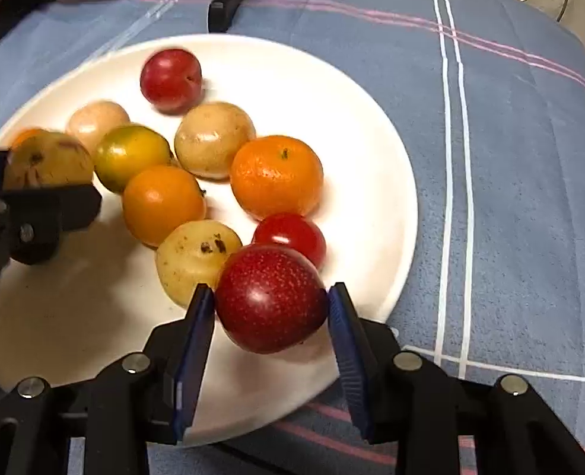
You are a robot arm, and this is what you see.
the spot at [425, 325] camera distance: 15.9 centimeters.
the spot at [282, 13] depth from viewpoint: 30.2 centimeters.
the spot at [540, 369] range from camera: 14.1 centimeters.
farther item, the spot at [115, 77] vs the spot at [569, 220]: The spot at [115, 77].
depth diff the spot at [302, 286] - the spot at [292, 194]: -4.9 centimeters.
